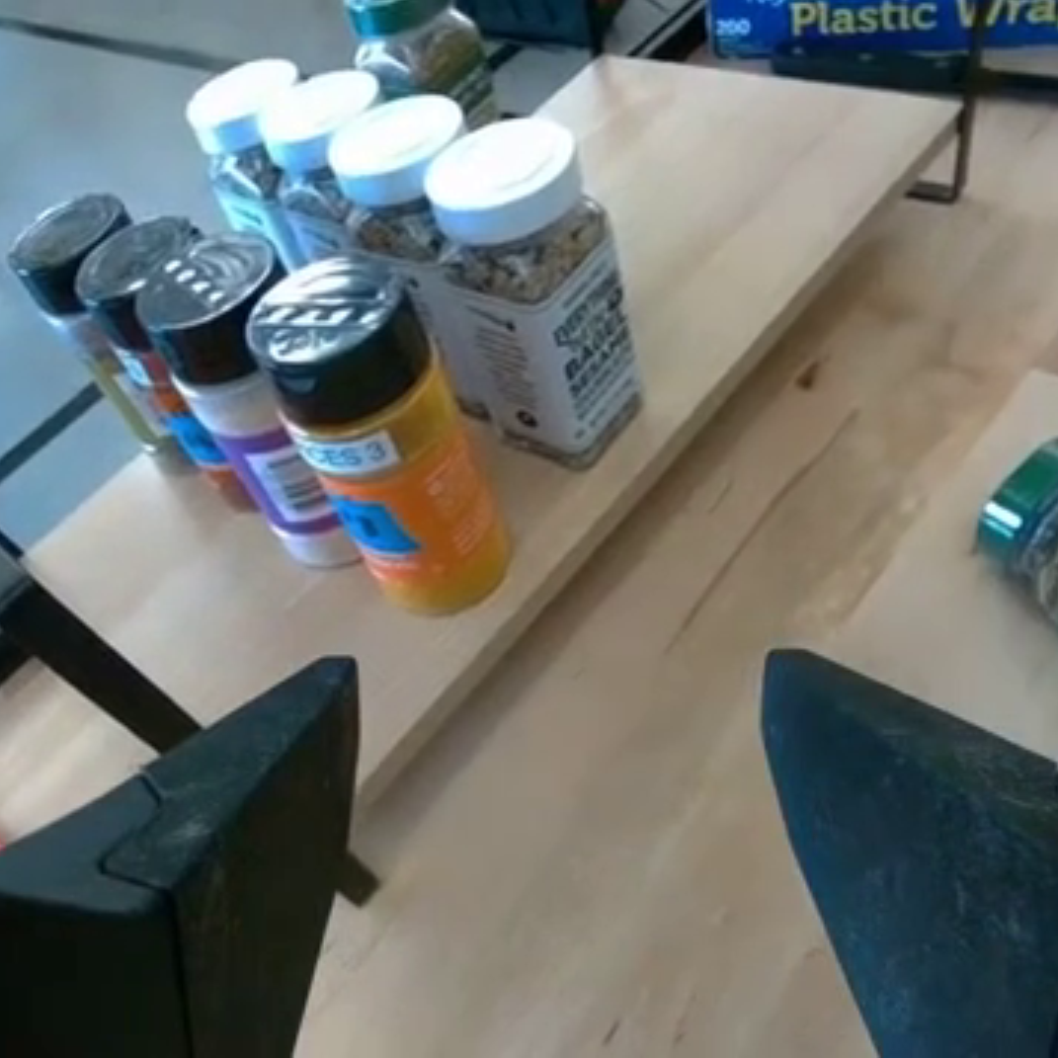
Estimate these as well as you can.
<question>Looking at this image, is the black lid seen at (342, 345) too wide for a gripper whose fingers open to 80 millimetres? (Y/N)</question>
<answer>N</answer>
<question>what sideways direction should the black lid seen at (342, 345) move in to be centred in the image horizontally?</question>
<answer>right</answer>
